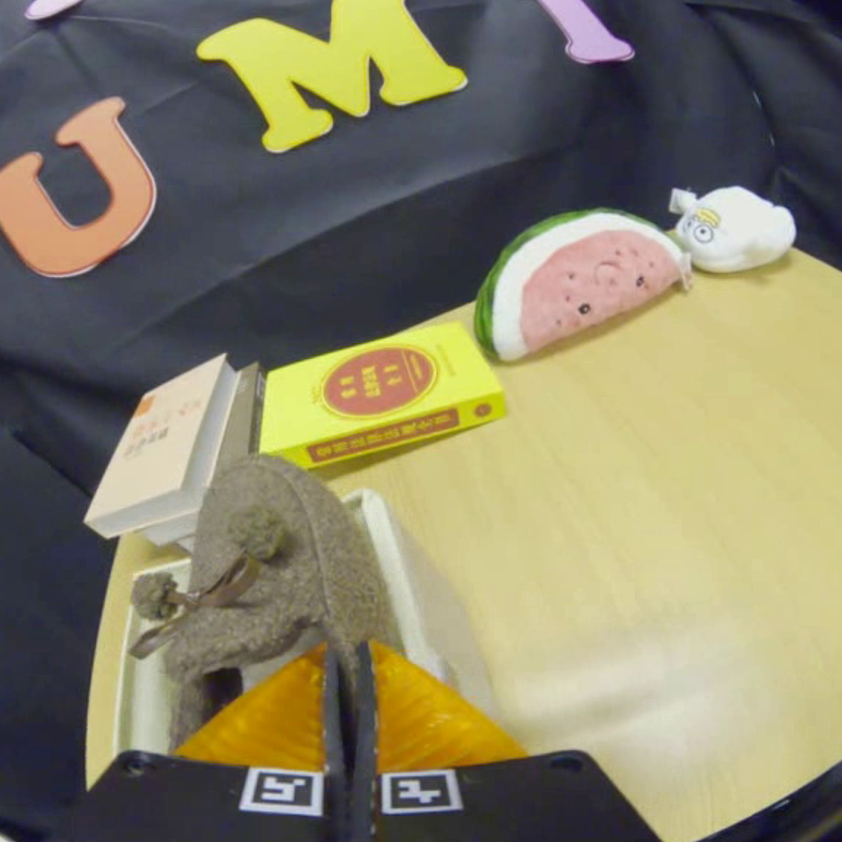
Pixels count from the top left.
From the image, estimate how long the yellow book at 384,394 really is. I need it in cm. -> 26.7 centimetres.
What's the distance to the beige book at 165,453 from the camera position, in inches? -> 20.0 inches.
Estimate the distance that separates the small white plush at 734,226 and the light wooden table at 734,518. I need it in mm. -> 477 millimetres.
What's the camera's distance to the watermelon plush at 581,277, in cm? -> 47.3 centimetres.
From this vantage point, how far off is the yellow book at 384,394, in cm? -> 51.2 centimetres.
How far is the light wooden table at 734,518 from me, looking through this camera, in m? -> 0.286 metres.
